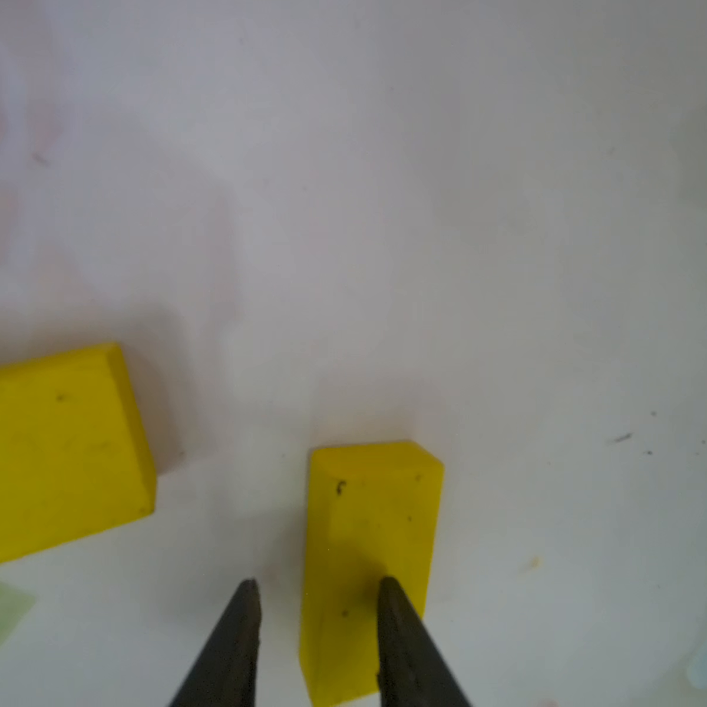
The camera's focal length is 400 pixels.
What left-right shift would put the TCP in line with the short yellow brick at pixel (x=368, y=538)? Right: 11mm
